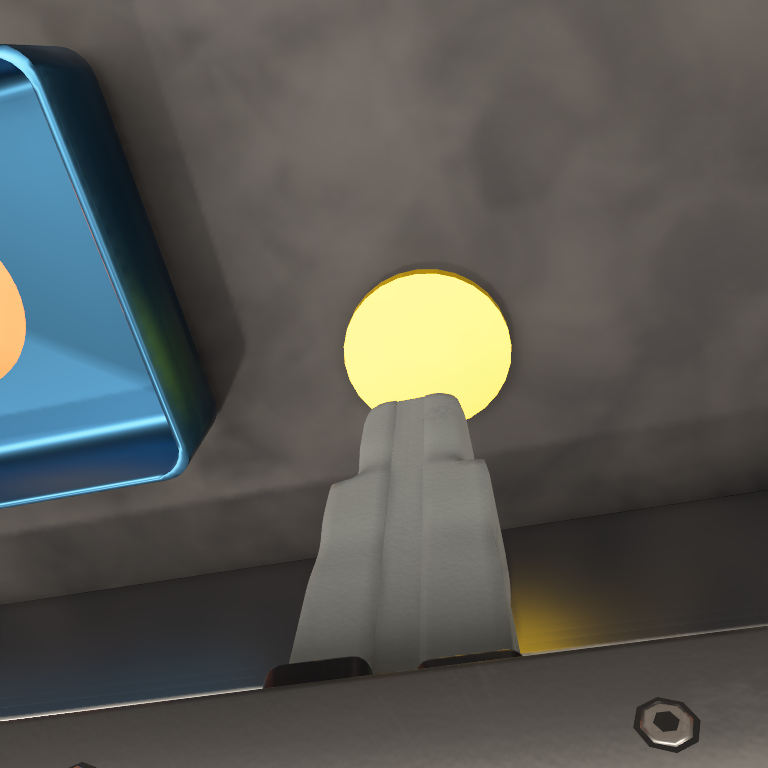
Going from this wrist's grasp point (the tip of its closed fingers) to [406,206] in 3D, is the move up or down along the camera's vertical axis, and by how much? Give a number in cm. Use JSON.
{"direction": "up", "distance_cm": 6.3}

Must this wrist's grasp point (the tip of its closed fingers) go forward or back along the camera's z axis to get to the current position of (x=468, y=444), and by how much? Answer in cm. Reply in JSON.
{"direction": "back", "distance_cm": 1.8}

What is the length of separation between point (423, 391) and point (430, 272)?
0.039m

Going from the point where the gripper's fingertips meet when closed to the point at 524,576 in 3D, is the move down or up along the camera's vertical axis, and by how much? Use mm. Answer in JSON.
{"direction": "down", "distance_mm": 50}

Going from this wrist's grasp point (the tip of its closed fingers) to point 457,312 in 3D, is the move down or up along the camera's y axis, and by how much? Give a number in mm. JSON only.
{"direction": "up", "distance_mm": 33}

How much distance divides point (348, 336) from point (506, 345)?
49 millimetres

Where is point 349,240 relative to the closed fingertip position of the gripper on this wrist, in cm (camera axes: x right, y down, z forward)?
(-1.8, -5.5, 5.7)

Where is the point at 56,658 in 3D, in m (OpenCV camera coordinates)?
(-0.112, 0.094, 0.241)

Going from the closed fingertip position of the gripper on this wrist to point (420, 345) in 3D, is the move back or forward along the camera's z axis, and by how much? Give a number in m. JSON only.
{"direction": "forward", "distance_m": 0.065}

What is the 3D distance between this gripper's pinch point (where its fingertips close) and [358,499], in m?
0.040

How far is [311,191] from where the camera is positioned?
20.4cm

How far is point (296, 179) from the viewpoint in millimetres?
203

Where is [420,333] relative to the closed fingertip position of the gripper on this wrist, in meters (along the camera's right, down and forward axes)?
(0.003, -0.027, 0.063)

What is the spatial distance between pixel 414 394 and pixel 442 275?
40 mm

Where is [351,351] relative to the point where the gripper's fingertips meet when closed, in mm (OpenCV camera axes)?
(-18, -22, 67)

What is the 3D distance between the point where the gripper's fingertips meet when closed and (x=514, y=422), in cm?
8.7

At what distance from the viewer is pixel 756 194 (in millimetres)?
197

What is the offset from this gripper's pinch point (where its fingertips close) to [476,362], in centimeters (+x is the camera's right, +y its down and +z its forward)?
(2.1, -1.8, 6.6)

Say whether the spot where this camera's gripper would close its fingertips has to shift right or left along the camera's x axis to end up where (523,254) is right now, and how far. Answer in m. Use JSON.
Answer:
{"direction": "right", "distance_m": 0.033}

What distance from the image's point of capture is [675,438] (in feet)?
0.755
